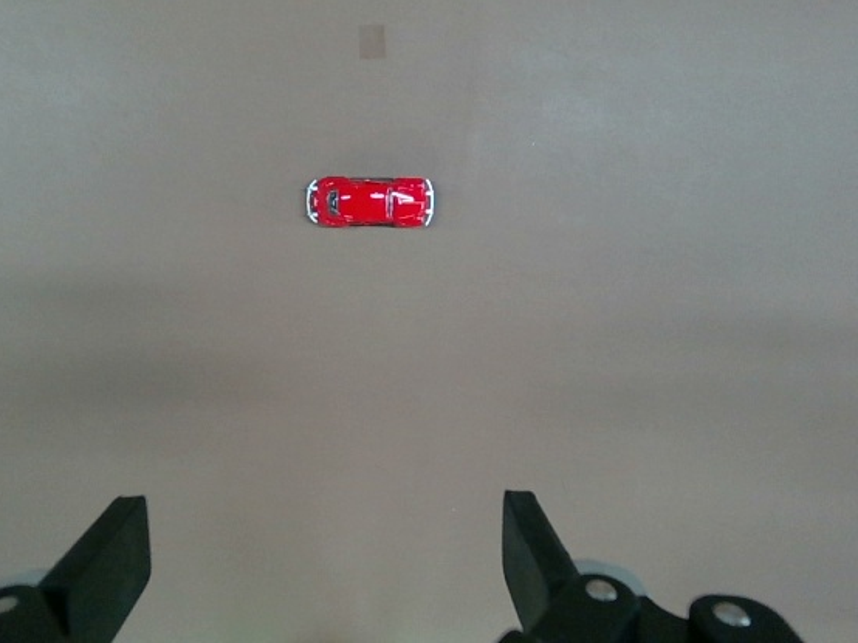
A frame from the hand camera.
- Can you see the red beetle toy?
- yes
